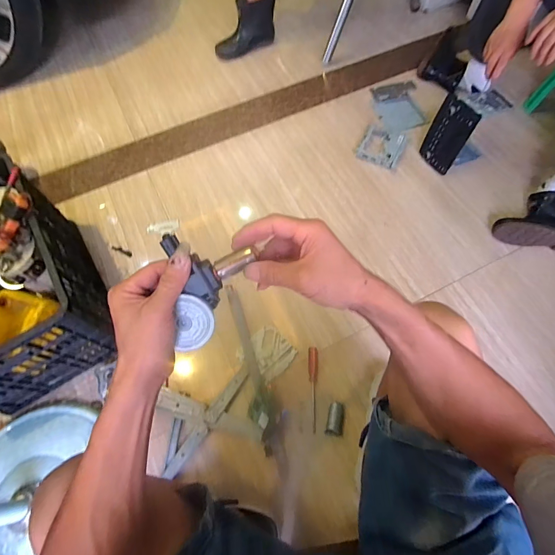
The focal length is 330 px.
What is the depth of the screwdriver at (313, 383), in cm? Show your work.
Edges: (313, 346), (313, 433)
Actual span across the view ~ 21.2 cm
Apparent span = 433 - 346 = 87 px
Distance from the camera = focal length * actual span / apparent span = 330 * 21.2 / 87 = 80.4 cm
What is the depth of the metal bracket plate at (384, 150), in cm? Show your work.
Edges: (361, 139), (402, 154)
Actual span across the view ~ 14.8 cm
Apparent span = sqrt((402 - 361)**2 + (154 - 139)**2) = 44 px
Distance from the camera = focal length * actual span / apparent span = 330 * 14.8 / 44 = 111.0 cm
